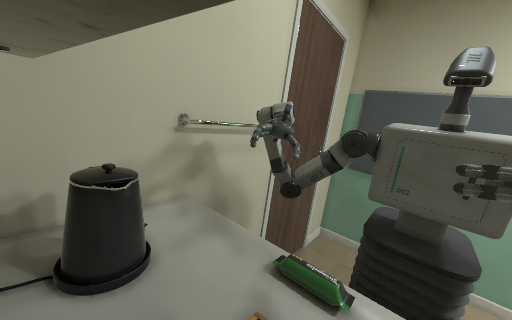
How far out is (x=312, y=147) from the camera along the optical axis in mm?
1857

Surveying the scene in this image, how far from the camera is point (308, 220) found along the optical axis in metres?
2.204

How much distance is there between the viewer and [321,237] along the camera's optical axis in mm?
2503

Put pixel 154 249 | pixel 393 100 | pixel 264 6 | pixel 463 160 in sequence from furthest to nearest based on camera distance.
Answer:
pixel 393 100
pixel 264 6
pixel 463 160
pixel 154 249

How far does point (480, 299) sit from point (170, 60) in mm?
2748

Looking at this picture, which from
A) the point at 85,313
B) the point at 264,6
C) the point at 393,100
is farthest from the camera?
the point at 393,100

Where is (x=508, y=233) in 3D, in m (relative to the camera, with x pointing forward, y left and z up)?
(1.622, -1.895, -0.552)

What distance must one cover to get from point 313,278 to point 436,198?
484 millimetres

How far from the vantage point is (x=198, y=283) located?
481 mm

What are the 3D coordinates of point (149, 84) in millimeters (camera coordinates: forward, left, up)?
(714, 352, 249)

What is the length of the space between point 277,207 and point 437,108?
1577 millimetres

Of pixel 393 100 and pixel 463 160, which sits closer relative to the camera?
pixel 463 160

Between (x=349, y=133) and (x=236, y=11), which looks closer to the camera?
(x=349, y=133)

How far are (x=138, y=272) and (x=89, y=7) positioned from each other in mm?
508

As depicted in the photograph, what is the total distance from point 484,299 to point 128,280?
2.597 metres

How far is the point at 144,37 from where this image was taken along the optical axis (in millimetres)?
670

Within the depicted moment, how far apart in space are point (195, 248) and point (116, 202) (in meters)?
0.262

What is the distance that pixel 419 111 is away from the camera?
1.881 meters

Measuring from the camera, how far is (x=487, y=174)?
0.807 feet

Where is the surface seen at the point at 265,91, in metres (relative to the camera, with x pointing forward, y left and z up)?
(1.187, -0.052, 0.376)

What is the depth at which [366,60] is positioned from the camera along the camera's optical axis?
2124mm

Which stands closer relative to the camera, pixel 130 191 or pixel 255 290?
pixel 130 191

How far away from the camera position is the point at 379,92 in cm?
205.9
